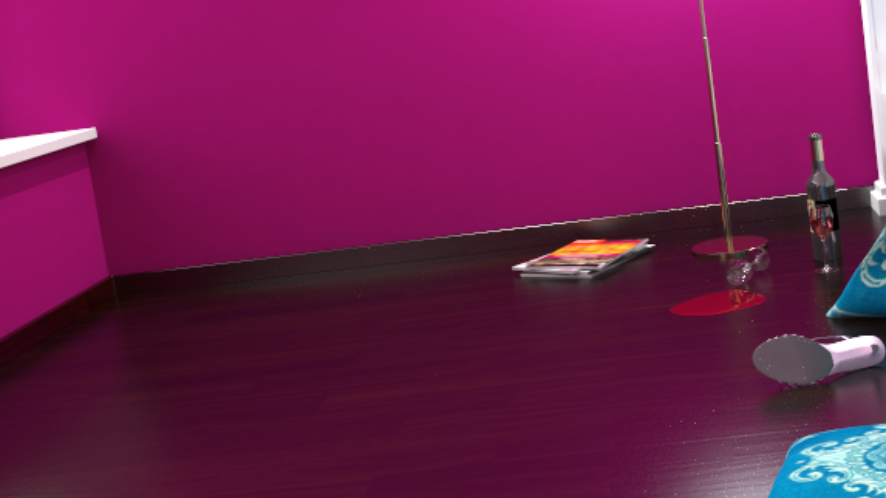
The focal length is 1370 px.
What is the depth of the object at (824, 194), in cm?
334.3
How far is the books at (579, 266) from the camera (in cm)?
366.4
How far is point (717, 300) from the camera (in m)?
3.06
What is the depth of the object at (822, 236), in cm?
322.4
